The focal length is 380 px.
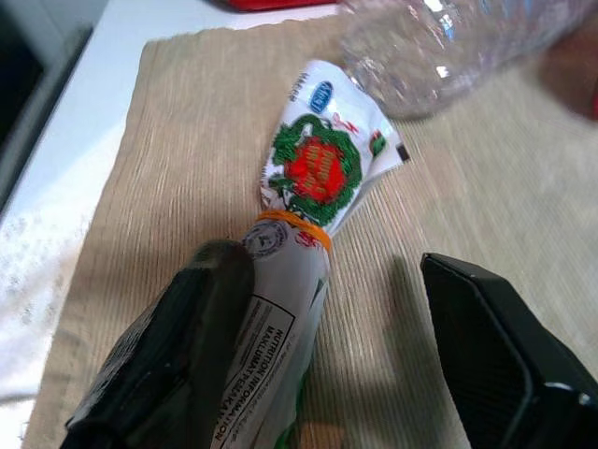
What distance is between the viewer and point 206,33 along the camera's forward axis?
0.731ft

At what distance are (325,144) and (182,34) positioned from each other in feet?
0.511

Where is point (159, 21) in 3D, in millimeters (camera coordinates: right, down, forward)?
(-92, -130, 240)

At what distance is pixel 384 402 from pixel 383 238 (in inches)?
2.09

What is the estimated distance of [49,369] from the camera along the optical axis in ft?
0.349

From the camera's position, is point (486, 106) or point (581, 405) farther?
point (486, 106)

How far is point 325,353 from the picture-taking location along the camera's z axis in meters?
0.107

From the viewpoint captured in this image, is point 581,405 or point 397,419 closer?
point 581,405

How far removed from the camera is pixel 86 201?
0.483 ft

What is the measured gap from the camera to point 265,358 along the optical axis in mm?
92

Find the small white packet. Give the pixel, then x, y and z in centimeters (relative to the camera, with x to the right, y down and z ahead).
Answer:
(314, 178), at (0.4, -1.4, 12.0)

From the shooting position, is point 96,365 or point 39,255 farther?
point 39,255

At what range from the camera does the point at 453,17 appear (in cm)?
14.2

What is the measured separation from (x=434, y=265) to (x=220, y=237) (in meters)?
0.070

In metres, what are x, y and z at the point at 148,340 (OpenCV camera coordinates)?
(-0.026, 0.020, 0.063)

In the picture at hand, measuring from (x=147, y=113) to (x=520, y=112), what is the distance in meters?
0.169

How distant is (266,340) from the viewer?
0.093 meters

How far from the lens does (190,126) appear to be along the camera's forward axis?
0.551 feet
